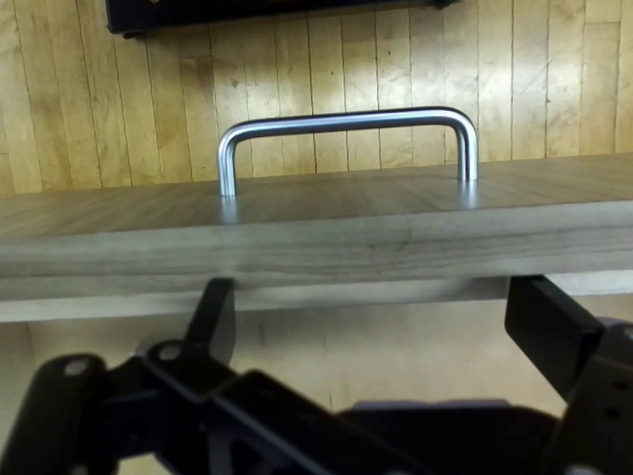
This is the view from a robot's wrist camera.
the surface at 158,247 camera range ... 0.149 metres
the surface at 99,251 depth ... 0.149 metres
lens-to-surface at 364,15 distance ... 0.900 metres
depth reading for the surface at 29,434 ... 0.085 metres
depth reading for the surface at 156,93 ... 0.914 metres
distance from camera to the surface at 251,300 ... 0.154 metres
the surface at 512,325 depth value ... 0.166 metres
